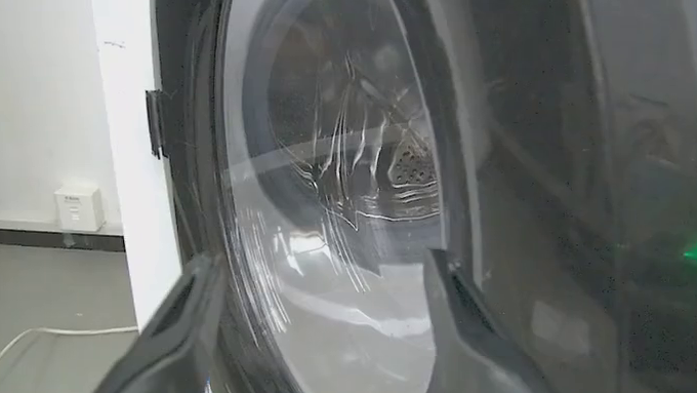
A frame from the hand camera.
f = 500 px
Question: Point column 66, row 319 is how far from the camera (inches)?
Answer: 37.0 in

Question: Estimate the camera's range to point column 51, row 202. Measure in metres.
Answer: 1.154 m

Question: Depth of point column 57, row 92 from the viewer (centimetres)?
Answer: 105.3 cm

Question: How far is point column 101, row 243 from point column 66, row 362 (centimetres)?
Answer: 41.4 cm

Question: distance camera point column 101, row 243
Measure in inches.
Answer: 46.9 in

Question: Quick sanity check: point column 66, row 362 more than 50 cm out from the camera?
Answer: yes

